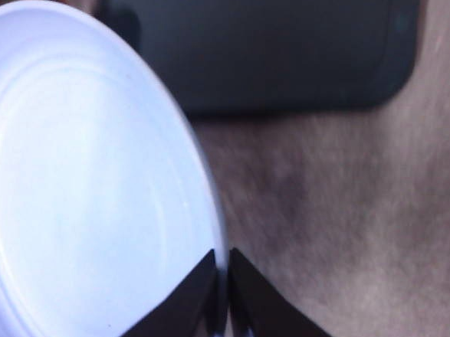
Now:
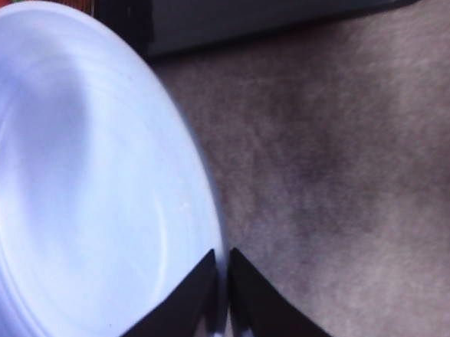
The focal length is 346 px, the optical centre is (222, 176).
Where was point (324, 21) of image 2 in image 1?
[297, 113]
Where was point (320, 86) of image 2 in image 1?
[290, 167]
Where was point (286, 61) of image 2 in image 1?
[261, 141]
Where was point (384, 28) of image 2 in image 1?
[345, 128]
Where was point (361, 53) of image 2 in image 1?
[326, 145]
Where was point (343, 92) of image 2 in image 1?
[308, 175]
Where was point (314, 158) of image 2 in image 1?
[280, 230]
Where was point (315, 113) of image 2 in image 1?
[284, 190]
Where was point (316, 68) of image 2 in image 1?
[288, 151]
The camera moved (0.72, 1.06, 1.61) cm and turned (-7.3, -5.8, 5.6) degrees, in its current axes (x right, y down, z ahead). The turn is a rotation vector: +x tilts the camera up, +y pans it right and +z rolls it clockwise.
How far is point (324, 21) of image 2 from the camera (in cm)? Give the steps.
Same point in image 1: (297, 113)
Lens distortion: small
With the camera's turn undone = (297, 113) rotated by (7.3, 5.8, -5.6) degrees = (329, 54)
Shift in y = 54 - 21 = 33 px
Pixels from centre = 54 - 176 = -122 px
Depth = (focal length · move down - pixels from centre · move ahead) / shift = (346 · 1.06 - (-122) · 1.61) / 33 = (366.76 - (-196.42)) / 33 = 563.18 / 33 = 17.1 cm
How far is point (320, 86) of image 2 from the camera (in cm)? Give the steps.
Same point in image 1: (290, 167)
Lens distortion: small
With the camera's turn undone = (290, 167) rotated by (7.3, 5.8, -5.6) degrees = (325, 113)
Shift in y = 113 - 86 = 27 px
Pixels from centre = 113 - 176 = -63 px
Depth = (focal length · move down - pixels from centre · move ahead) / shift = (346 · 1.06 - (-63) · 1.61) / 27 = (366.76 - (-101.43)) / 27 = 468.19 / 27 = 17.3 cm
